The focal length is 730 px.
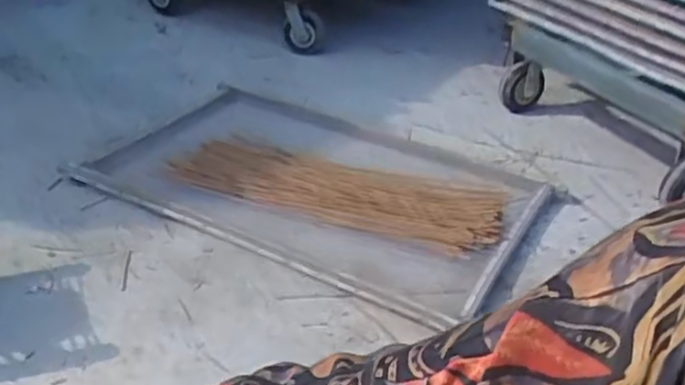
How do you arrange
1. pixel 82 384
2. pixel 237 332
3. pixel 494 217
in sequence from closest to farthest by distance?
pixel 82 384, pixel 237 332, pixel 494 217

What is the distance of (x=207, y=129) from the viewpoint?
64.77 inches

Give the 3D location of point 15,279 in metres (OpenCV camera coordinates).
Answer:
(-0.554, 0.146, 1.239)

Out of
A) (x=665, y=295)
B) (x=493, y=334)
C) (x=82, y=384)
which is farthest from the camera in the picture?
(x=82, y=384)

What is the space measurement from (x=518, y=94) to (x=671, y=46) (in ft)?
1.60

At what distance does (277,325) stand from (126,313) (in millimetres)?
248

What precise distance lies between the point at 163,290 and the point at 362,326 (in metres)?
0.34

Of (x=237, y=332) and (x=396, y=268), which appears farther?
(x=396, y=268)

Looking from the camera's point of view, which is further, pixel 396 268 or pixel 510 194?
pixel 510 194

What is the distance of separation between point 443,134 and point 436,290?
0.65m

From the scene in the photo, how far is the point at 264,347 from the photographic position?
116.4 centimetres

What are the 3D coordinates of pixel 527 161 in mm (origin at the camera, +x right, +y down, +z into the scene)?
(438, -72, 1729)

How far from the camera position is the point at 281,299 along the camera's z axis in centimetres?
123.4

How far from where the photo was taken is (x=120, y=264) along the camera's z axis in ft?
4.22

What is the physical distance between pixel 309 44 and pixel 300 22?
8.7cm

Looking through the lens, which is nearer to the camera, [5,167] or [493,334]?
[493,334]

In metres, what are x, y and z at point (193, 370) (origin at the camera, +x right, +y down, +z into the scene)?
(-0.225, 0.270, 1.109)

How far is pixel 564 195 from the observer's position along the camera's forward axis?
1.59 meters

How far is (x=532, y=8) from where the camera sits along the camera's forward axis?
190.9cm

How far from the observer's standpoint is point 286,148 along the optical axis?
167.6cm

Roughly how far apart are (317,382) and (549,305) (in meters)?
0.14

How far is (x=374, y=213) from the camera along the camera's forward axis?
1.43m

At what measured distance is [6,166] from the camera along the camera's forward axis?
59.66 inches
